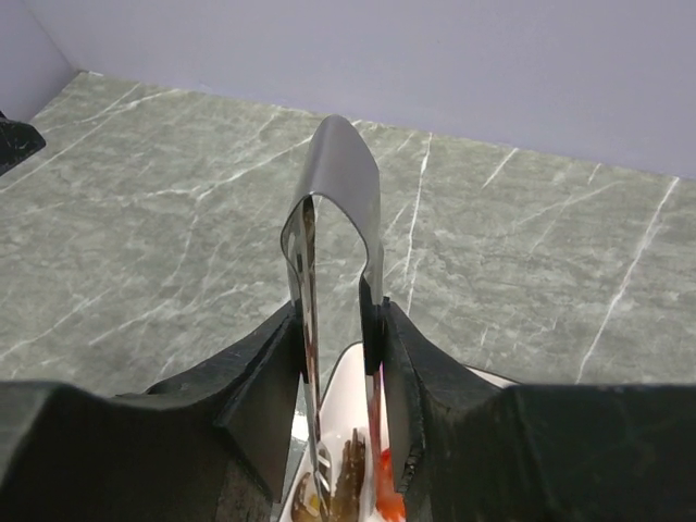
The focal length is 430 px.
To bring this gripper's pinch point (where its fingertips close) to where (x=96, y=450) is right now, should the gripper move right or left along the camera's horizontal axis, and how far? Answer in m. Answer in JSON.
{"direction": "left", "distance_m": 0.019}

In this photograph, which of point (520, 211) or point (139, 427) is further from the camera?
point (520, 211)

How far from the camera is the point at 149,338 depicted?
38.6cm

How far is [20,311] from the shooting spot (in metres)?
0.419

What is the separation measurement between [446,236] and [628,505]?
0.381 meters

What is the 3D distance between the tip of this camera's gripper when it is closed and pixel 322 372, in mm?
215

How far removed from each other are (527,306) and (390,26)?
28.6cm

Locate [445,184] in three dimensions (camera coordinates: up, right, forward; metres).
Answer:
(0.075, 0.090, 0.433)

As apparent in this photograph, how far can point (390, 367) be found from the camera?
105 millimetres

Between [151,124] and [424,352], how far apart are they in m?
0.560

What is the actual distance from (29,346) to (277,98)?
14.72 inches

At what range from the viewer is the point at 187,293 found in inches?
15.98

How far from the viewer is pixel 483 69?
15.74 inches

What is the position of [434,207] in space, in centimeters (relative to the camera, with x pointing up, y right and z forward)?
(5.1, 7.7, 42.0)

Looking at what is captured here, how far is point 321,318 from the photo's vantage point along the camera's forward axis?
14.75 inches

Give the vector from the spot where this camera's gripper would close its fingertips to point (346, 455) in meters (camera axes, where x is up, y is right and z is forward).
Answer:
(-0.116, -0.001, 0.142)

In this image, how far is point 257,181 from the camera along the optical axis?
0.469 m

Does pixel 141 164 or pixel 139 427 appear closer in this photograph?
pixel 139 427

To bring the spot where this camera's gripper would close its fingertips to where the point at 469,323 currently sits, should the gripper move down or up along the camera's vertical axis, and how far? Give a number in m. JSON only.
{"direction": "down", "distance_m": 0.036}

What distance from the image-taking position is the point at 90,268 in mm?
436

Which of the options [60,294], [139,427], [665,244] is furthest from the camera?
[60,294]

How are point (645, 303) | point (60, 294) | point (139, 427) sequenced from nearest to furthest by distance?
point (139, 427), point (645, 303), point (60, 294)

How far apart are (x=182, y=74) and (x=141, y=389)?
41.0 centimetres

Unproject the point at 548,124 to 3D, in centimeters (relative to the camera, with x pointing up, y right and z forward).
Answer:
(13.2, 19.0, 41.8)

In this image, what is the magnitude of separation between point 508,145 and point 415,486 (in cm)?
44.2

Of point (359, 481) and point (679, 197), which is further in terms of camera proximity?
point (679, 197)

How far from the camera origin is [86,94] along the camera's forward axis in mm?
597
